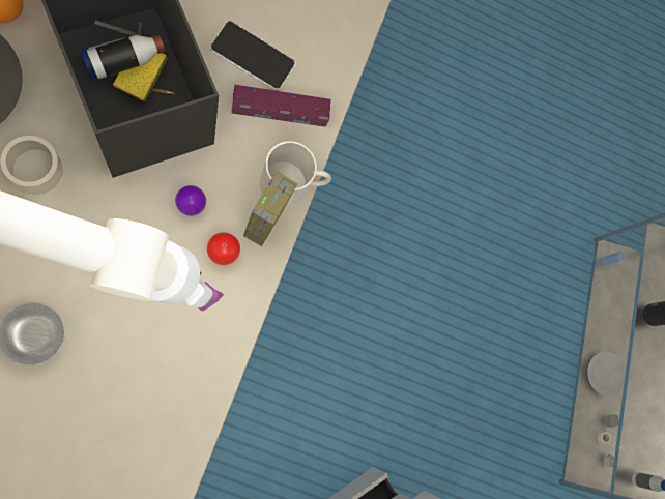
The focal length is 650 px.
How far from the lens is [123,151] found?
1100 millimetres

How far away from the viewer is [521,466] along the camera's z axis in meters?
2.12

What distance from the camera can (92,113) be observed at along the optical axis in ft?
3.98

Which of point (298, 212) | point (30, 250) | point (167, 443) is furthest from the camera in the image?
point (298, 212)

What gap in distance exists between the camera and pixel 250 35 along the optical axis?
4.277 ft

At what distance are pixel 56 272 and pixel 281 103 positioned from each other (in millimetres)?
521

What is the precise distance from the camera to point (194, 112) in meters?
1.06

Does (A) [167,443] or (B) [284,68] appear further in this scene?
(B) [284,68]

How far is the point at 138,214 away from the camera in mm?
1195

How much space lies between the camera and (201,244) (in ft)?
3.97

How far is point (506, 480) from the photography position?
2.10 metres

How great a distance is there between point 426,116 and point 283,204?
135.6cm

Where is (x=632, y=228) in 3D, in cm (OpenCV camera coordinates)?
(98.5, -6.9, 214.3)

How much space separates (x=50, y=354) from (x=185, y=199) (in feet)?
1.17

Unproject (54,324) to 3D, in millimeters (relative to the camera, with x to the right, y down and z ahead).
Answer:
(-486, 131, 1120)

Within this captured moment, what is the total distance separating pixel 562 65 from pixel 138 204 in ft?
6.09
